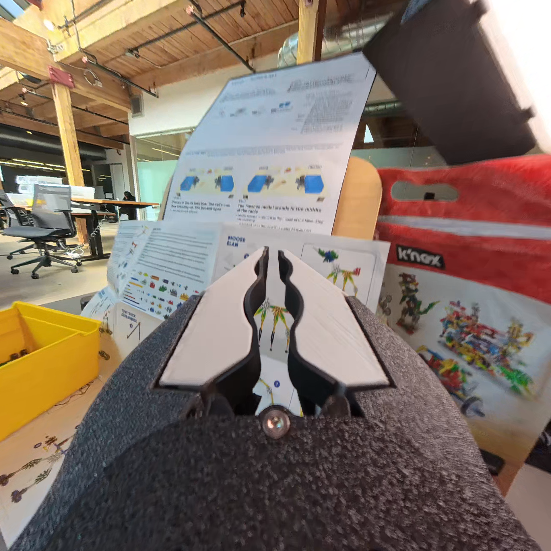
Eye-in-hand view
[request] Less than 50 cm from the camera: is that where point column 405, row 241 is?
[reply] yes
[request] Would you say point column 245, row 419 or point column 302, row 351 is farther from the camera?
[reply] point column 302, row 351
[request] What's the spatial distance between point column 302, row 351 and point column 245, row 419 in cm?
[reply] 2.7 cm
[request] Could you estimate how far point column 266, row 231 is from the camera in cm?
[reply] 26.2 cm
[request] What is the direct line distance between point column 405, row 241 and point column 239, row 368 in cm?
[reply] 25.2 cm
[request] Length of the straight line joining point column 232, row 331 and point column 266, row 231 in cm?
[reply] 19.5 cm
